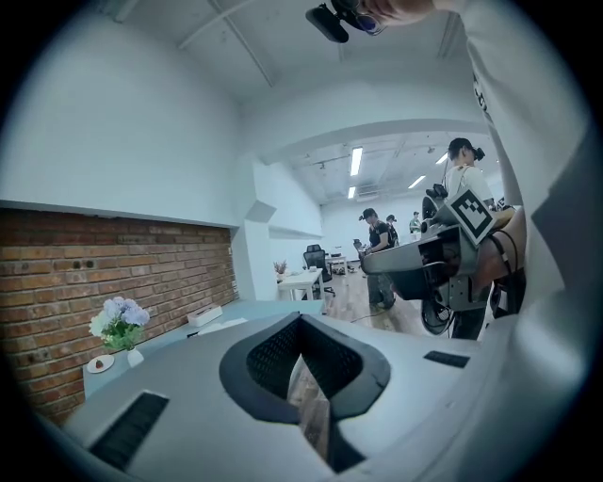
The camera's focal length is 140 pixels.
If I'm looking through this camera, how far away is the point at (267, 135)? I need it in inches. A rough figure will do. around 51 in
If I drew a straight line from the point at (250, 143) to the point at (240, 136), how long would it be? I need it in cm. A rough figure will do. around 21 cm
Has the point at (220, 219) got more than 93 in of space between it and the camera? no
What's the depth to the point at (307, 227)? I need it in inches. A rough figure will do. around 140 in
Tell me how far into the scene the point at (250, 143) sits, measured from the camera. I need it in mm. around 1347 mm
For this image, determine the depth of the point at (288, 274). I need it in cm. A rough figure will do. around 198 cm
